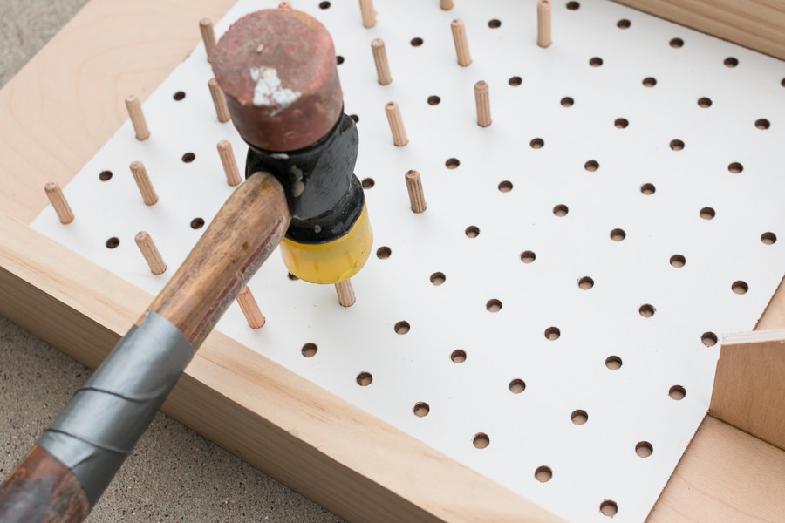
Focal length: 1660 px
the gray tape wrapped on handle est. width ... 0.03 m
